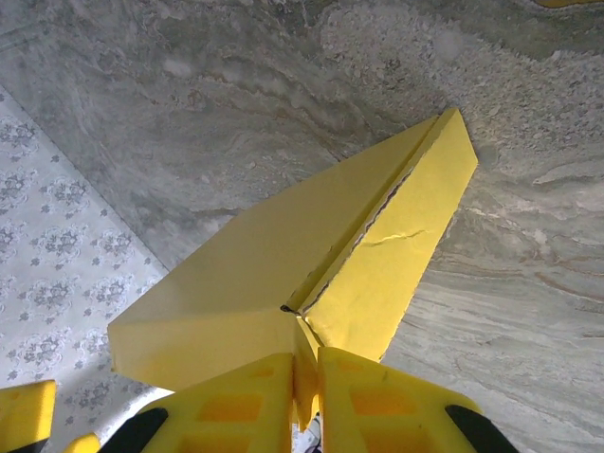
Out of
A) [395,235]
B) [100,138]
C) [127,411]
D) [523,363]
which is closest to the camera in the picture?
[395,235]

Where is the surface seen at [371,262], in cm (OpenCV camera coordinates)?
(2.1, 1.1, 11.1)

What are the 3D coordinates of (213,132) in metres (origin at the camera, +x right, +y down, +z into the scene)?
(-0.072, -0.077, 0.302)

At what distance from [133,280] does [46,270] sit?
0.135 m

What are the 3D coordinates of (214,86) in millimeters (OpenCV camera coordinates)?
(-62, -100, 263)

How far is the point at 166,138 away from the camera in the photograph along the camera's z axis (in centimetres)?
35.8

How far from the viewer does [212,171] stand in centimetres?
34.5

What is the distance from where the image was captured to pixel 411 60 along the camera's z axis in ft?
0.550

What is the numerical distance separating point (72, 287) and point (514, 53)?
695 mm

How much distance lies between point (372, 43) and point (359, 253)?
0.116 meters

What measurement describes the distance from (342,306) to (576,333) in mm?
190

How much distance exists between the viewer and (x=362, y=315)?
106 millimetres

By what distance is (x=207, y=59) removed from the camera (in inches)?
9.81

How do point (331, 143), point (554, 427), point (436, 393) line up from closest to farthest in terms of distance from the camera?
point (436, 393) → point (331, 143) → point (554, 427)

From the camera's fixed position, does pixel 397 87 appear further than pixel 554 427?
No

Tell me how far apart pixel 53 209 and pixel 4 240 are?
3.20 inches

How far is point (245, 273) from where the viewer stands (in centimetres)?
14.4

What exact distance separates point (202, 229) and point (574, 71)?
0.396 metres

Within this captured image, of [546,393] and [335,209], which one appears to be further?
[546,393]

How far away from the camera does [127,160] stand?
1.500 ft

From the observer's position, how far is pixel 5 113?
0.588m

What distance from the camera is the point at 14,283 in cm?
57.6

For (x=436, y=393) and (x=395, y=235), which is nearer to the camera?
(x=436, y=393)
